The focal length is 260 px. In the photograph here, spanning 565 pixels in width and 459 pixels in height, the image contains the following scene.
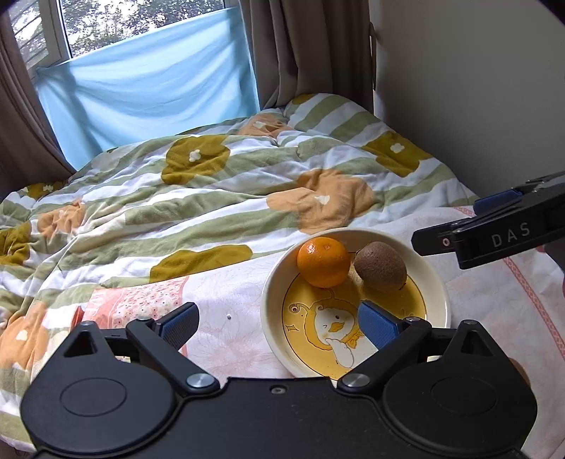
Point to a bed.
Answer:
(219, 197)

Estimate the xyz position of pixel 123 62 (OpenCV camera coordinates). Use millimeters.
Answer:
(-791, -927, 923)

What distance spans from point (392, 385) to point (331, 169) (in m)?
0.754

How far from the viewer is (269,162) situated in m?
0.766

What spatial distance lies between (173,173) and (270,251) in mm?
490

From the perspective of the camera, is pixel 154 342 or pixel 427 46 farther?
pixel 427 46

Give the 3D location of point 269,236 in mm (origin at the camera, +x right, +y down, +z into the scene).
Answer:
(-23, -20, 618)

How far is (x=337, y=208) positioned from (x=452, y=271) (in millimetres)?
386

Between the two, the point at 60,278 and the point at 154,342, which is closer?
the point at 154,342

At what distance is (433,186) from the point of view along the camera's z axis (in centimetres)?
63.5

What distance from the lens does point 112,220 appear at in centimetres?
69.8

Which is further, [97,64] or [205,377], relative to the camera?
[97,64]

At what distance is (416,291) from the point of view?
277mm

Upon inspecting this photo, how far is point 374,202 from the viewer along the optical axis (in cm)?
66.6

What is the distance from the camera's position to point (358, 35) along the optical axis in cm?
96.2

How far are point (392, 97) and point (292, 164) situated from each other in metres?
0.781

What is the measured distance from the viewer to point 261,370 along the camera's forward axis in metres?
0.247

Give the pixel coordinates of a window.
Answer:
(105, 28)

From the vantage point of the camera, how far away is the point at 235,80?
119.6cm
